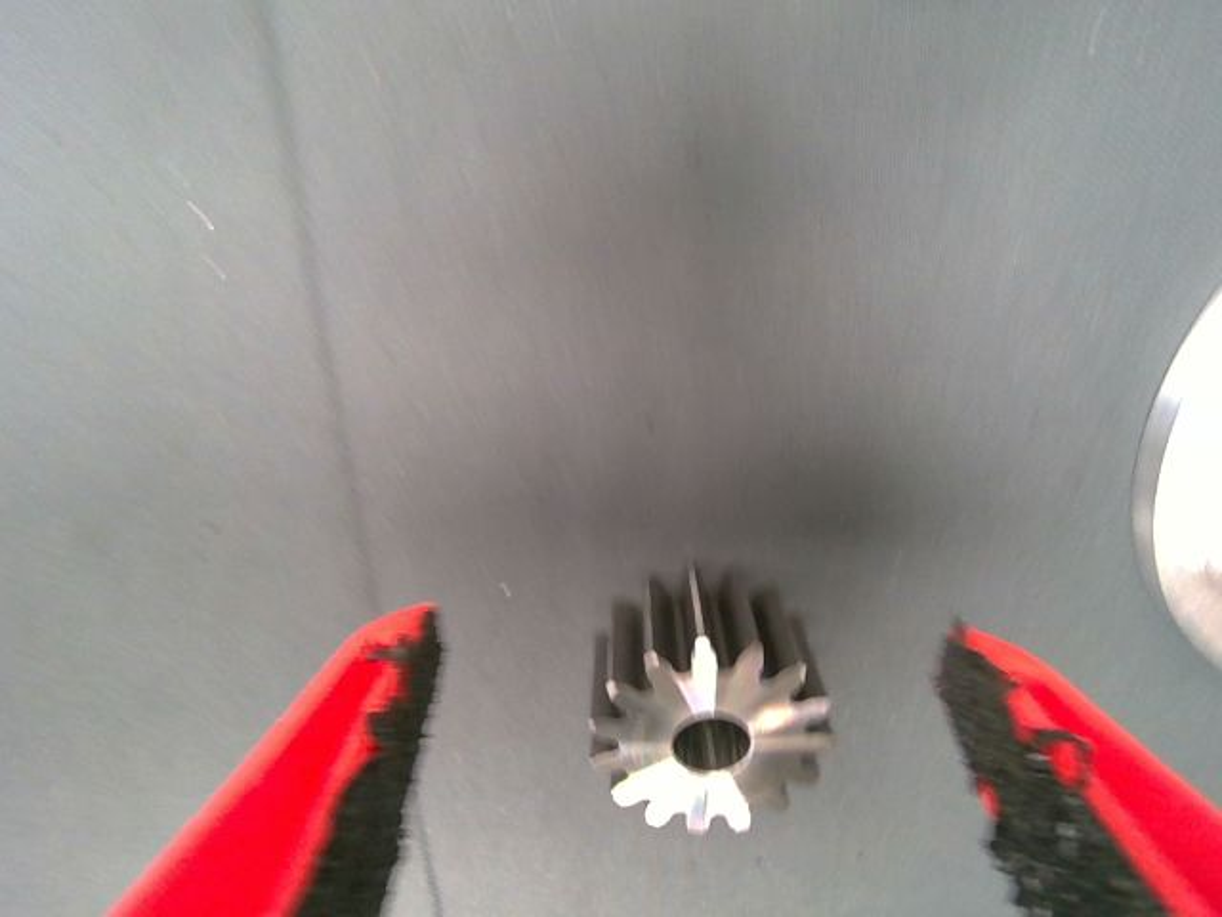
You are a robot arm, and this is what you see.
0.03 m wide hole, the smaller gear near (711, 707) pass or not No.
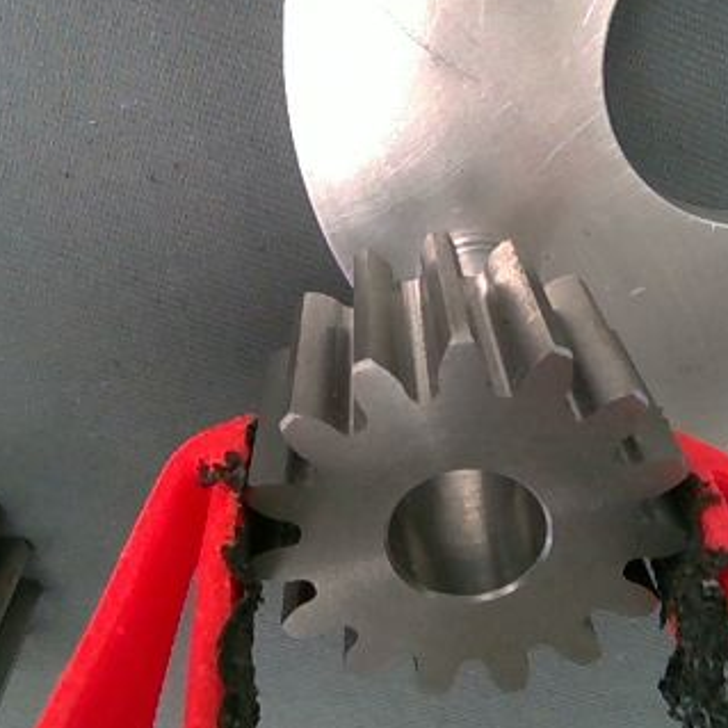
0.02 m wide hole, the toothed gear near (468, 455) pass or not No.
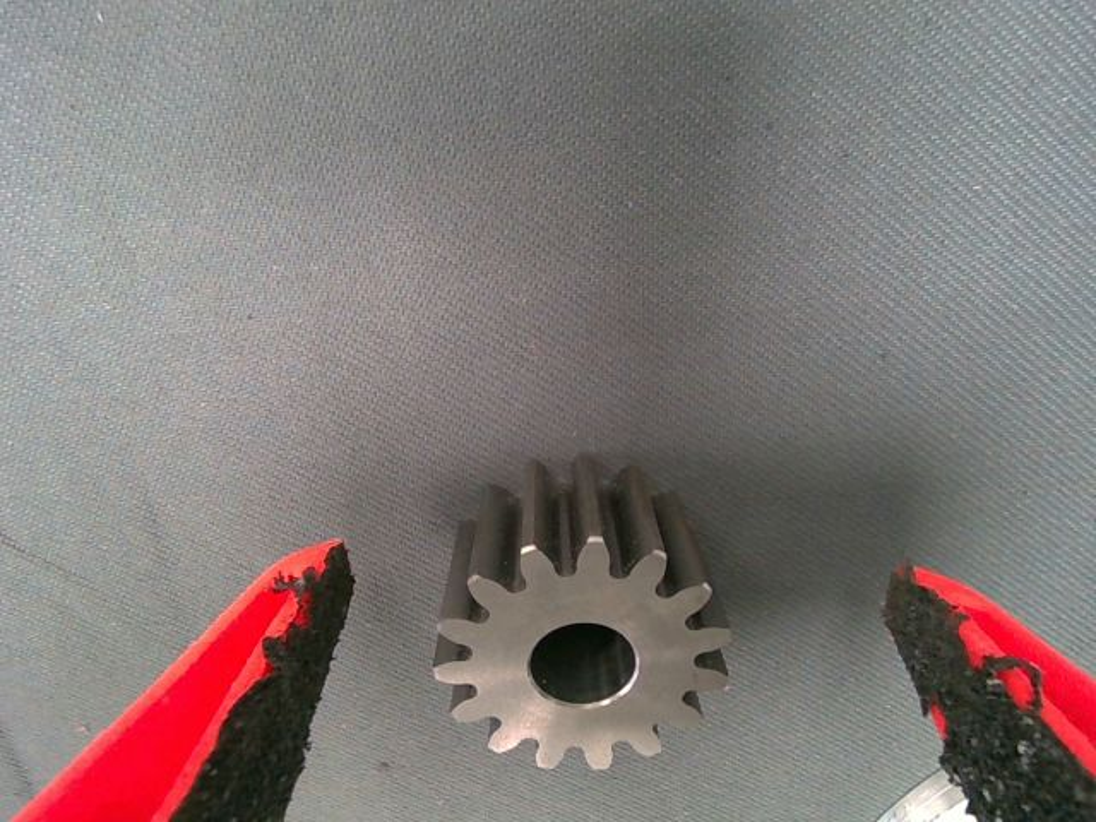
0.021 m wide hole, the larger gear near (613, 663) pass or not No.
